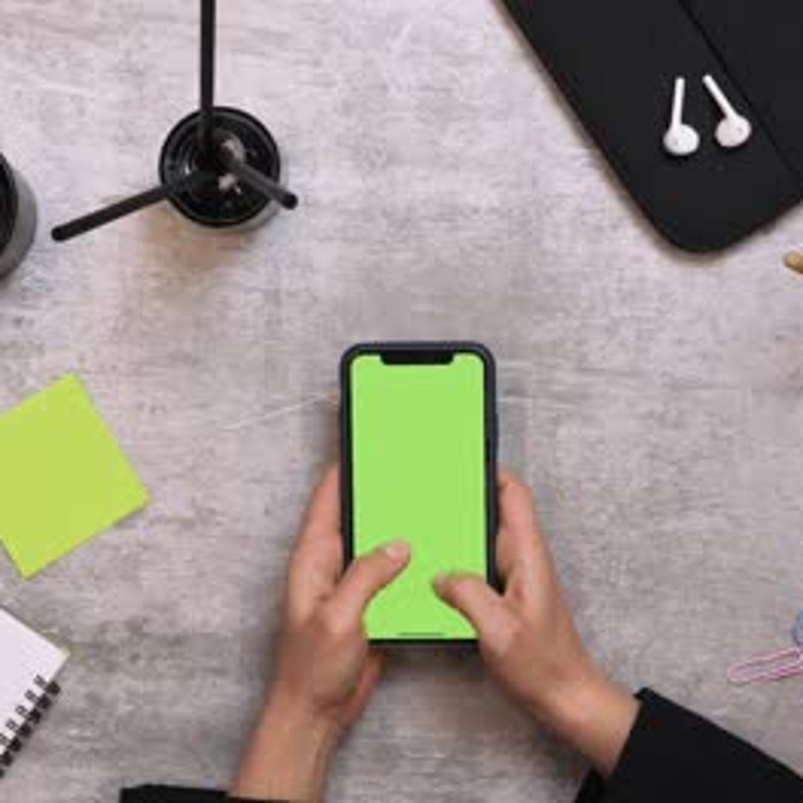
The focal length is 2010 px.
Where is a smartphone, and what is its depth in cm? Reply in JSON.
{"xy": [421, 476], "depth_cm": 100.1}
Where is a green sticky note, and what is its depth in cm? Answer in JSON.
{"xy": [47, 476], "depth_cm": 102.5}
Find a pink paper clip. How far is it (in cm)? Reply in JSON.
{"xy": [777, 664], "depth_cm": 101.5}
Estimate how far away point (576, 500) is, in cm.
101.8
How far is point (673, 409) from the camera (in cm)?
101.7
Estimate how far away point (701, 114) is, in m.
1.008
